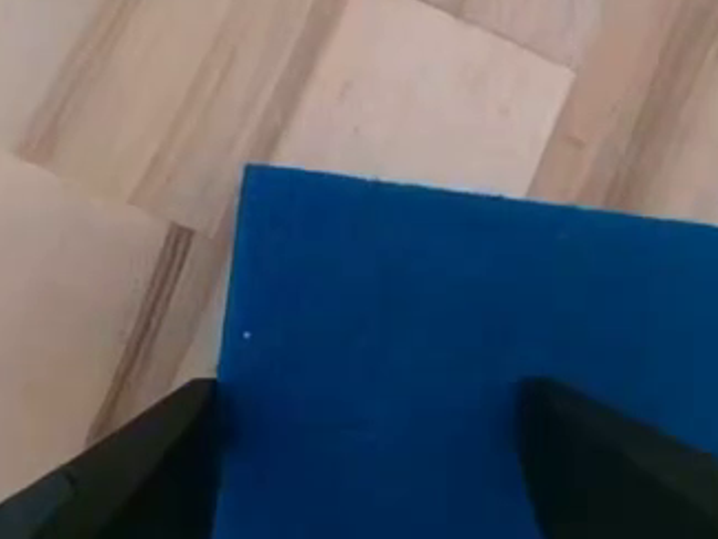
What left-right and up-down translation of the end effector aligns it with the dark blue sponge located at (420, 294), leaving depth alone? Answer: right 0.7 cm, up 1.8 cm
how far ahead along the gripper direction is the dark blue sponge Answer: 0.6 cm
